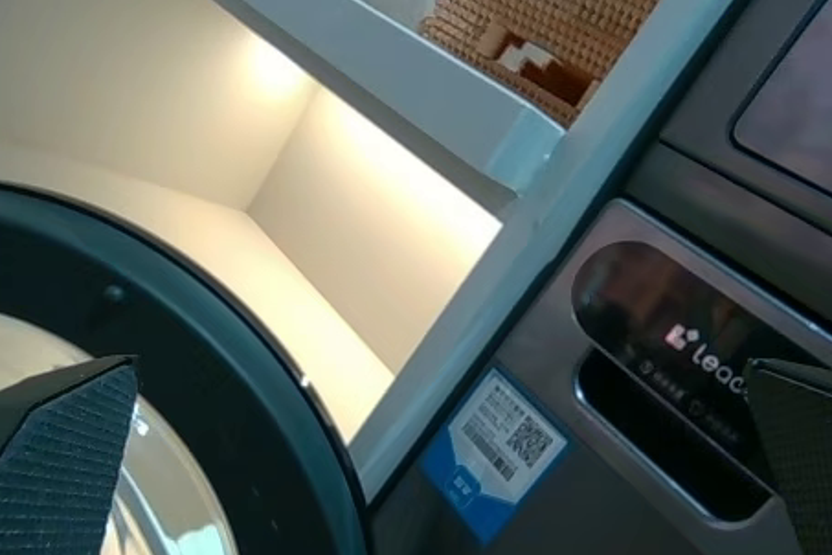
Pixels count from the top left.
On screen, is the small tan wicker basket at x=539, y=6 positioned down or up compared with the blue sticker? -> up
Quick check: is the blue sticker less than 12 cm wide? Yes or no? -> yes
Depth check: is the small tan wicker basket at x=539, y=6 closer to or farther from the camera than the blue sticker is? Answer closer or farther. -> farther
